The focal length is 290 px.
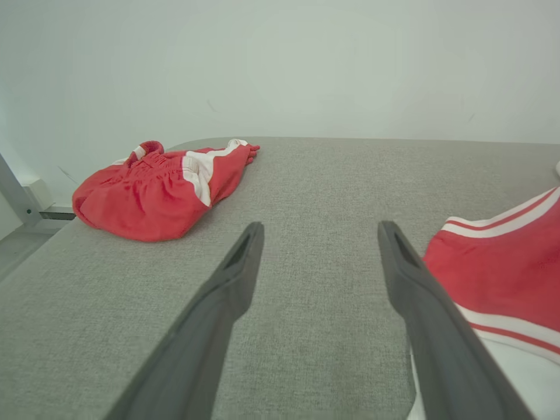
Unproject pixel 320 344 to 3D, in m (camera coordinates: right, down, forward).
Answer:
(0.027, 0.090, 0.182)

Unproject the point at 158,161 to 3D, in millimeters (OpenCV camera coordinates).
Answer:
(-137, -55, 343)

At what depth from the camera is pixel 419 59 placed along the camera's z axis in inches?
20.94

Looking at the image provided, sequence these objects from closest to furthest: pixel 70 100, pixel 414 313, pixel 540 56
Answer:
pixel 414 313 → pixel 540 56 → pixel 70 100

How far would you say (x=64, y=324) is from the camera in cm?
22.3

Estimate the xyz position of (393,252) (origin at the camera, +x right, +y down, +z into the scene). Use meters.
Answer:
(0.036, 0.014, 0.085)

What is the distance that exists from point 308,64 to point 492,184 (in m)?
0.432

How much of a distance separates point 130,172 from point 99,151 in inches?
21.58

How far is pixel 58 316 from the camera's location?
0.230 meters

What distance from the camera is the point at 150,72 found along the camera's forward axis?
2.139ft

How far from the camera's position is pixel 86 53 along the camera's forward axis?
658mm

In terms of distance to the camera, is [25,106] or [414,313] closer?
[414,313]

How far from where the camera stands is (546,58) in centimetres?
48.0

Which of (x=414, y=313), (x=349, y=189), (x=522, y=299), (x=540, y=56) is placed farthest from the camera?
(x=540, y=56)

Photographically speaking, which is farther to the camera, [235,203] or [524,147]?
[524,147]

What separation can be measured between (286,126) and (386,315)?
0.538 meters

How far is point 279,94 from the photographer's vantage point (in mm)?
621

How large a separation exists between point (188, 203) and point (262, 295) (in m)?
0.110

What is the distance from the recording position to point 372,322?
0.187 metres

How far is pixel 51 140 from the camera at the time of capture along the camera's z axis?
2.573 ft

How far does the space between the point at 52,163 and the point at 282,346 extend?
904 millimetres

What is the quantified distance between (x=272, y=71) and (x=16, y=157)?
0.751m

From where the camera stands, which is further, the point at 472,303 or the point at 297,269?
the point at 297,269
